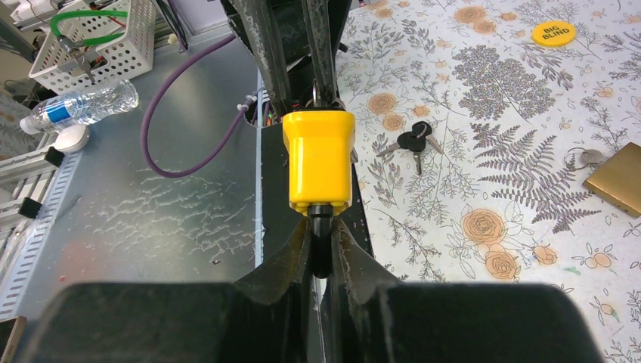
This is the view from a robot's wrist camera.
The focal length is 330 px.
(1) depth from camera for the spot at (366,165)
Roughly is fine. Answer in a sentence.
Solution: Looking through the camera, the spot at (366,165) is about 16 inches away.
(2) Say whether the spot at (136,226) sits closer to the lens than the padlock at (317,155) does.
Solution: Nope.
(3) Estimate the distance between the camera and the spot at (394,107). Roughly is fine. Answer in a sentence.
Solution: Judging by eye, the spot at (394,107) is 18 inches from the camera.
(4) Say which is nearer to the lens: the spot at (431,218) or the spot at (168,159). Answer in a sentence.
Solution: In the depth comparison of the spot at (431,218) and the spot at (168,159), the closer one is the spot at (431,218).
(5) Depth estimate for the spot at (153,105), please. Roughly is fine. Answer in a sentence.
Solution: Looking through the camera, the spot at (153,105) is about 14 inches away.
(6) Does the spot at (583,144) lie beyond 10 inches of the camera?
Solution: Yep.
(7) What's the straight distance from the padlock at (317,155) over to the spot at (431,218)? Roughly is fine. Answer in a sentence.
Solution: The segment joining the padlock at (317,155) and the spot at (431,218) has a length of 10 inches.
